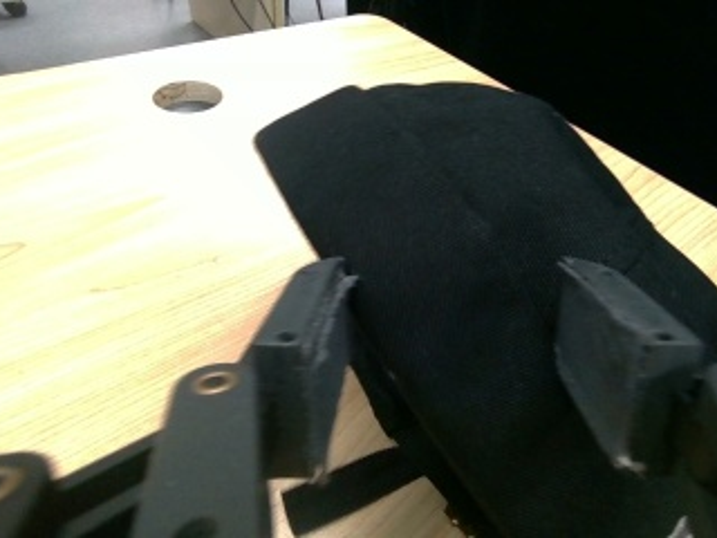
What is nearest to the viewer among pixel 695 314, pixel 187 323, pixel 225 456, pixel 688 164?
pixel 225 456

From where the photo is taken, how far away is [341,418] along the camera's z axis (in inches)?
8.02

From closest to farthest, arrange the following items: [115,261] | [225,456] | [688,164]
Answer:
[225,456] < [115,261] < [688,164]

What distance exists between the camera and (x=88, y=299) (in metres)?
0.24

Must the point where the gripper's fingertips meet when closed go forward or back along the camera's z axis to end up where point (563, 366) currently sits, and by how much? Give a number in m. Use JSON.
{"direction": "back", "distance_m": 0.018}

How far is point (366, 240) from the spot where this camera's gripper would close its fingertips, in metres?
0.03

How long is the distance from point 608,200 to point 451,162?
0.05 meters

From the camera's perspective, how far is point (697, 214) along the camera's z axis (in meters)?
0.32

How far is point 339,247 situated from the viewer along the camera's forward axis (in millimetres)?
123

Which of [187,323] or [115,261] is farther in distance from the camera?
[115,261]

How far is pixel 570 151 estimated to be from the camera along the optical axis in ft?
0.50

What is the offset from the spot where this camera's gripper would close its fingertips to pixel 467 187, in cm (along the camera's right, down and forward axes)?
(0.8, -2.9, 1.1)

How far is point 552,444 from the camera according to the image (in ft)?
0.30

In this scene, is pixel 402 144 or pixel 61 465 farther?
pixel 61 465

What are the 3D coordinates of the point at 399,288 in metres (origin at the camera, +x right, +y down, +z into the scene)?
(0.010, 0.004, 0.111)

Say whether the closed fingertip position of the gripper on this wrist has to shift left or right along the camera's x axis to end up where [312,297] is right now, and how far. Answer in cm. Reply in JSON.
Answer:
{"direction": "left", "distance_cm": 2.8}

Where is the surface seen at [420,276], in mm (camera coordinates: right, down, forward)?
(14, 2, 111)

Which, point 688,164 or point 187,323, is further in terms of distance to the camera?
point 688,164

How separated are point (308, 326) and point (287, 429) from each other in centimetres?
1.6

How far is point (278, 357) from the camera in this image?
0.241 ft

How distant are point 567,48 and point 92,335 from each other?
121.9 cm

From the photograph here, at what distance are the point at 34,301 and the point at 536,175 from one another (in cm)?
23.1

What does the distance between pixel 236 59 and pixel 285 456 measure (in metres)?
0.42

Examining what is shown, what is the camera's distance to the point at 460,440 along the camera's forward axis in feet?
0.31

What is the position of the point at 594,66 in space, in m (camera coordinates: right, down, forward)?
(0.551, -0.473, 1.082)

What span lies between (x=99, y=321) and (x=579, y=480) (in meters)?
0.22

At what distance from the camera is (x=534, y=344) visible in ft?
0.33
